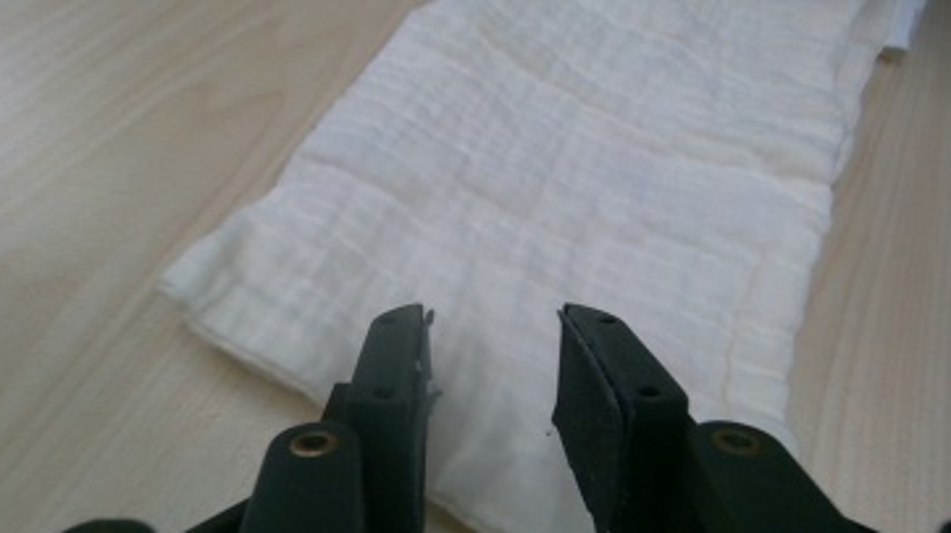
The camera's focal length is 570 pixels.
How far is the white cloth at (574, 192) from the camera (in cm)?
17.1
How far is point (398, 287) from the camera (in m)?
0.14
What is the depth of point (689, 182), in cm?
17.6
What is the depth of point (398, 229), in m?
0.15
